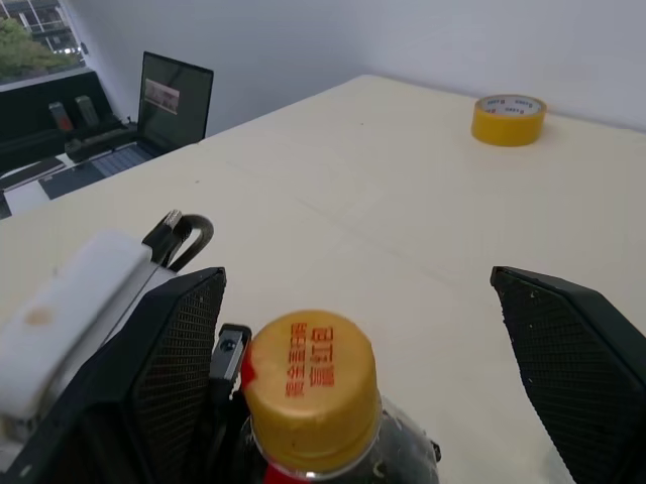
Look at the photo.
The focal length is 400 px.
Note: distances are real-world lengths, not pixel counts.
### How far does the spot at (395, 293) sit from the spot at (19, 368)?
That's roughly 10.7 in.

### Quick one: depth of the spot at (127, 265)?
Looks like 4.5 in.

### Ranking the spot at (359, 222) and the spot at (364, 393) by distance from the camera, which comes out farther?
The spot at (359, 222) lies farther out.

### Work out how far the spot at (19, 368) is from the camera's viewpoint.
Roughly 3.6 in.

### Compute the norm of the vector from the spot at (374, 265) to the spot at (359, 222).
They're about 2.6 in apart.

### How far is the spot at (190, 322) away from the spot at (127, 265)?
I get 1.8 in.

